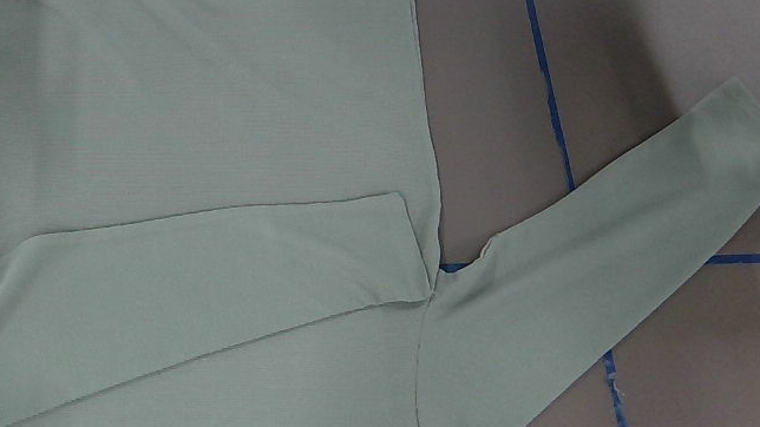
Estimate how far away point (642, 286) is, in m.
0.845
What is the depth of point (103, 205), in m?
0.858
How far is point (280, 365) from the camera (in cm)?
79.8
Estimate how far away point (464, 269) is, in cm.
83.3
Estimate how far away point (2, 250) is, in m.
0.834
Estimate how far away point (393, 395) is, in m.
0.787
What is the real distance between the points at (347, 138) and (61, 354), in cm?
37.6
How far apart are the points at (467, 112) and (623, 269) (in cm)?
23.5
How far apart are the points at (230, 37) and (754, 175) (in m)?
0.609
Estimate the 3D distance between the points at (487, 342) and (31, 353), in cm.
45.1
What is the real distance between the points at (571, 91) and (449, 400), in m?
0.398
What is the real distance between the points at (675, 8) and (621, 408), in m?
0.508
